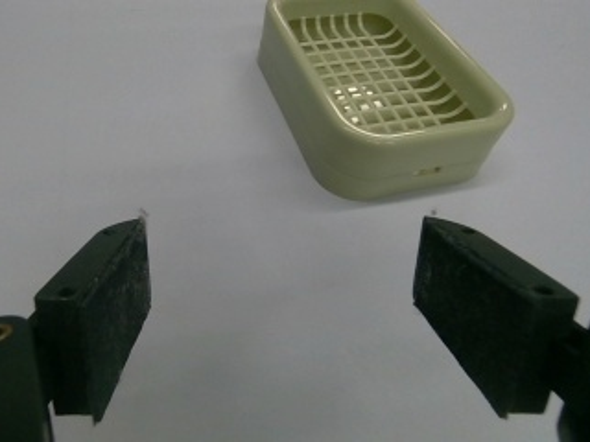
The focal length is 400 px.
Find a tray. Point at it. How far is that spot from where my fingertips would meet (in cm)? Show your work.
Where the fingertips would meet: pixel (275, 247), depth ≈ 11.4 cm
Tray: pixel (386, 91), depth ≈ 20.2 cm
Forward = object depth - fingertip depth = 20.2 - 11.4 = 8.8 cm
Right of the fingertips ≈ 6.4 cm
Down from the fingertips ≈ -7.4 cm
Straight-line distance = sqrt(forward^2 + right^2 + down^2) = sqrt(8.8^2 + 6.4^2 + (-7.4)^2) = 13.2 cm
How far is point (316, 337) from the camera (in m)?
0.140
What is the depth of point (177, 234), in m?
0.161
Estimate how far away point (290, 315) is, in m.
0.144
